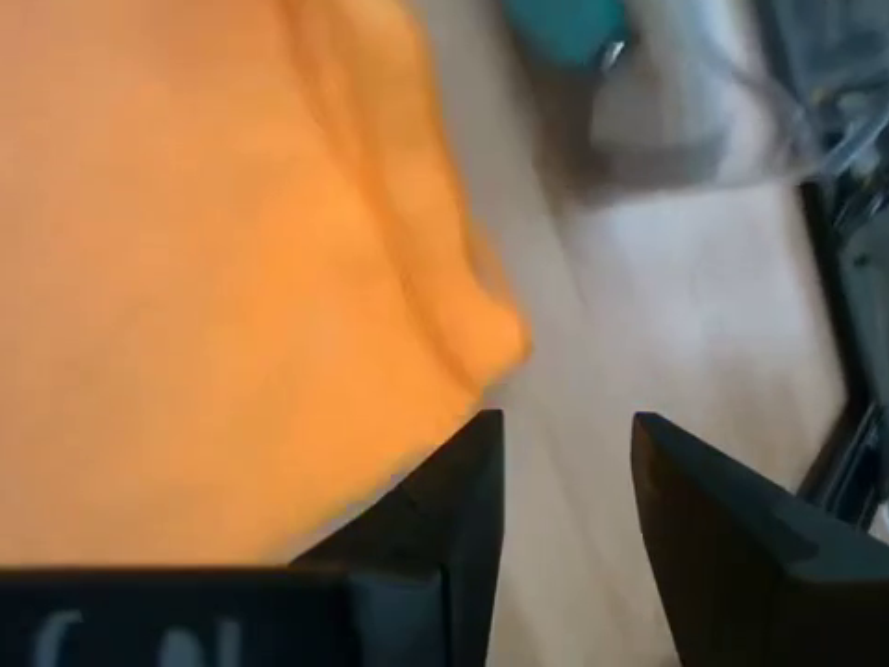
Robot, how far forward along the gripper's pointing direction is the orange towel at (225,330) from your fingertips? No need to be exact.
Roughly 0.05 metres.
What left/right and up/down correction puts the orange towel dead ahead of the jaws? No need to be exact.
Left 0.09 metres and up 0.00 metres.
